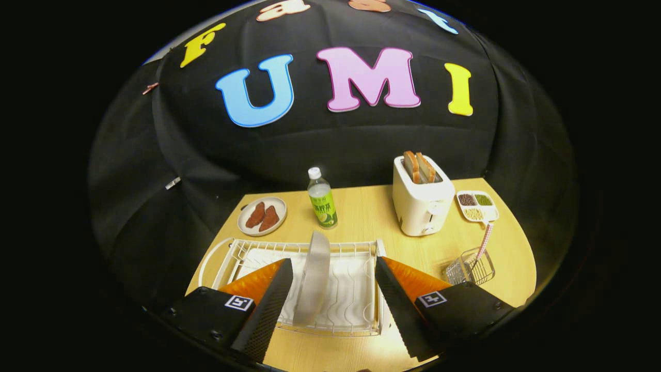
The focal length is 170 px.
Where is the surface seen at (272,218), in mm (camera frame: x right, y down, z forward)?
(-216, 101, 554)

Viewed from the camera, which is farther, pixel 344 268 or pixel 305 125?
pixel 305 125

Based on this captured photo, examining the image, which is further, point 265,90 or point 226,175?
point 226,175

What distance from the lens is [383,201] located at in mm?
573

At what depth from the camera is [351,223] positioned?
1.682 ft

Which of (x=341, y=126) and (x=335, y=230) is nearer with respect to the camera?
(x=335, y=230)

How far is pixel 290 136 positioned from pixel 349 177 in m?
0.316

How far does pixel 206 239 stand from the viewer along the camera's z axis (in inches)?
28.84

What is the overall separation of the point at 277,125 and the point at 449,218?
27.80 inches

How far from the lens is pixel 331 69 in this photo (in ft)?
1.399

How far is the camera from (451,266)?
273mm

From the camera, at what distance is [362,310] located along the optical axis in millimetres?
265

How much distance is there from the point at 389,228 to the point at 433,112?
1.801ft

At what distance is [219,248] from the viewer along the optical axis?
1.574ft

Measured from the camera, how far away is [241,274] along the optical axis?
383mm

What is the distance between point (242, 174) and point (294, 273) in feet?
1.907

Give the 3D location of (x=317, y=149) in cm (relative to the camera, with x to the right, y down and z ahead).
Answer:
(-6.8, -19.4, 63.7)
